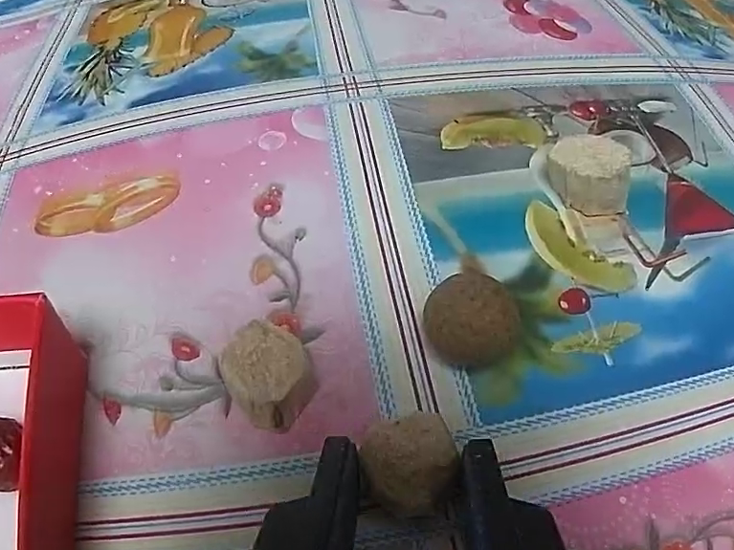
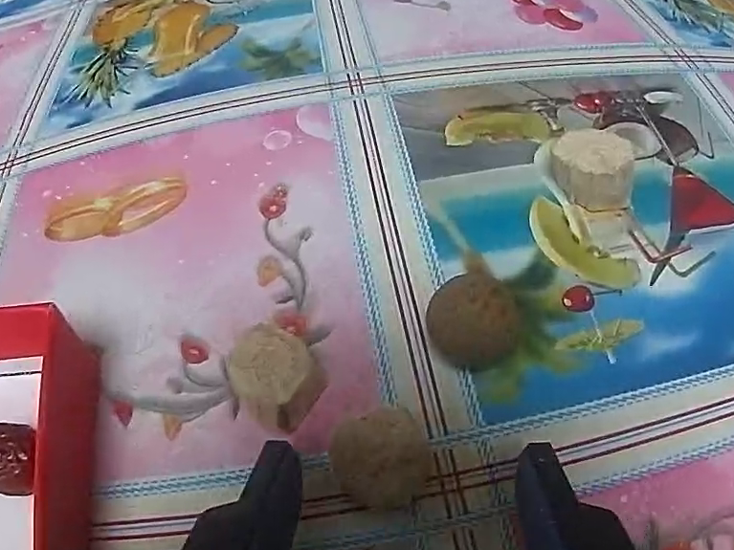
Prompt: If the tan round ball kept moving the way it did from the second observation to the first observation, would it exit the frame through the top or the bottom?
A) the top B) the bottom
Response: A

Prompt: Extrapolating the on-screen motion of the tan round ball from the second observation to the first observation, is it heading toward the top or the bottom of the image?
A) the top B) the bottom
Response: A

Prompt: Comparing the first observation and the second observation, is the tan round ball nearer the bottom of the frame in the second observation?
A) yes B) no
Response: A

